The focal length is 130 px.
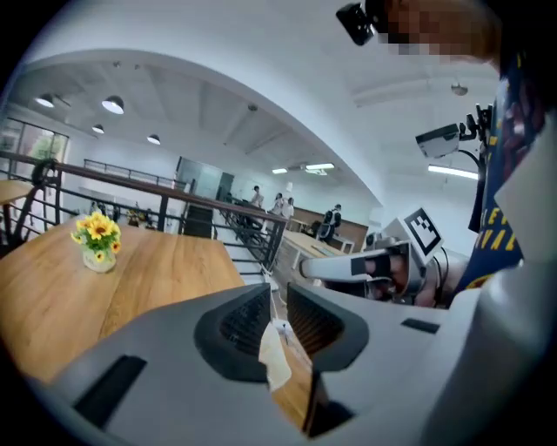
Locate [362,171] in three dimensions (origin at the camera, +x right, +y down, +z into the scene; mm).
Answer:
(1642, -980, 2263)

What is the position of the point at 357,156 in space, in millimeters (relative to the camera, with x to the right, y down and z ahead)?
(1444, -1195, 2093)

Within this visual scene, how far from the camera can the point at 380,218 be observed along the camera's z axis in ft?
10.895

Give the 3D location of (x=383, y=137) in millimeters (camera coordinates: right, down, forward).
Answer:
(2366, -1903, 2230)

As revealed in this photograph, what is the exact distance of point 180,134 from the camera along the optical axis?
4381 mm

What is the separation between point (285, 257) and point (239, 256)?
1308 millimetres

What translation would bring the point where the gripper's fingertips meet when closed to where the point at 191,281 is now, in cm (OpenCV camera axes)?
(-34.1, 18.0, 31.2)

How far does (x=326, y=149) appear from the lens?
1.693m

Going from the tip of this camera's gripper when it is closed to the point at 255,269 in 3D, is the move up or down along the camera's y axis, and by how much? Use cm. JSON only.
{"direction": "down", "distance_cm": 65.4}

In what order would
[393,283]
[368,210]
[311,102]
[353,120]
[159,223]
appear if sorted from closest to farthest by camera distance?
[393,283] → [159,223] → [311,102] → [353,120] → [368,210]

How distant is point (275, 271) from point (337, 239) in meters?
2.836

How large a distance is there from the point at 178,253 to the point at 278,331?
3.714ft

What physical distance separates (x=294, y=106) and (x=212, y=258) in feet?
5.455

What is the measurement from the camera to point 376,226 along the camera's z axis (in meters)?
3.486

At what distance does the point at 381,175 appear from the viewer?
2.974 metres

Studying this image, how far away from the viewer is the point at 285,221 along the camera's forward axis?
162.0 centimetres

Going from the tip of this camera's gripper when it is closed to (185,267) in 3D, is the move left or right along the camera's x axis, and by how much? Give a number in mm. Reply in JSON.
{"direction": "left", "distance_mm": 411}

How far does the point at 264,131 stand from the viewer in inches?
161.81

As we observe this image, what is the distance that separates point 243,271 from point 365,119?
11.762 feet

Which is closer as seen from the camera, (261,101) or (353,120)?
(261,101)

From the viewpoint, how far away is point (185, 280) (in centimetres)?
41.1

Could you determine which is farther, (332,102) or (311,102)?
(332,102)

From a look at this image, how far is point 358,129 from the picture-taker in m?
2.010

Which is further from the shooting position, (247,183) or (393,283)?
(247,183)

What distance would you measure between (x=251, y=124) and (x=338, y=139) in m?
3.523

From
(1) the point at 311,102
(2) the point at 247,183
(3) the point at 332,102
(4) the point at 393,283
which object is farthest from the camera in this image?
(2) the point at 247,183

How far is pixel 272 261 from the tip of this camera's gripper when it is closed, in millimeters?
1622
